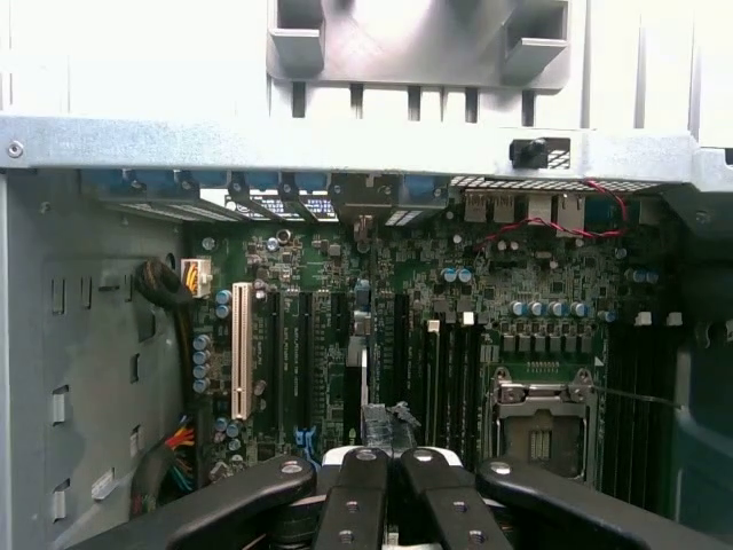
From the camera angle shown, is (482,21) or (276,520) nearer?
(276,520)

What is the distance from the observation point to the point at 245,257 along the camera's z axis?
29.2 centimetres

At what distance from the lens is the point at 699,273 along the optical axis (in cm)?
27.9

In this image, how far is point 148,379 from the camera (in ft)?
0.82

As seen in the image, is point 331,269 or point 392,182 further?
point 331,269

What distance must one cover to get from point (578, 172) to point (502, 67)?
198 mm

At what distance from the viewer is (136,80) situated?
30.2cm

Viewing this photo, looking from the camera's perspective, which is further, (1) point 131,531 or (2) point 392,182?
(2) point 392,182

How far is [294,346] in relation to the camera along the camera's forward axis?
11.58 inches

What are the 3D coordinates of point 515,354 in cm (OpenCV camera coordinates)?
(10.0, 4.9, 29.8)

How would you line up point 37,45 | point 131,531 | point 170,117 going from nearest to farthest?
1. point 131,531
2. point 170,117
3. point 37,45

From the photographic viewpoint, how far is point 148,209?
214mm

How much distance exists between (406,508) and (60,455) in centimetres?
15.0

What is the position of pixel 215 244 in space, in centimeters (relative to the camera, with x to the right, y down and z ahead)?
(-9.7, -2.3, 29.1)

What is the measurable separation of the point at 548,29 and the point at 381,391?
24.8cm

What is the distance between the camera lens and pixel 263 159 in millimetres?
141

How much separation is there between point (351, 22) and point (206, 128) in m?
0.21

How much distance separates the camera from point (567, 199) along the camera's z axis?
10.45 inches

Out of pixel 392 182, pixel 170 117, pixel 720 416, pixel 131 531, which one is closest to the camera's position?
pixel 131 531

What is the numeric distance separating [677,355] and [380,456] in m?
0.28

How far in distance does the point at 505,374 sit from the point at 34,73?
372 mm

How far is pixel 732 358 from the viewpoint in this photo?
262 mm

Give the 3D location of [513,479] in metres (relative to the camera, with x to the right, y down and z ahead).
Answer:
(0.032, 0.043, 0.097)
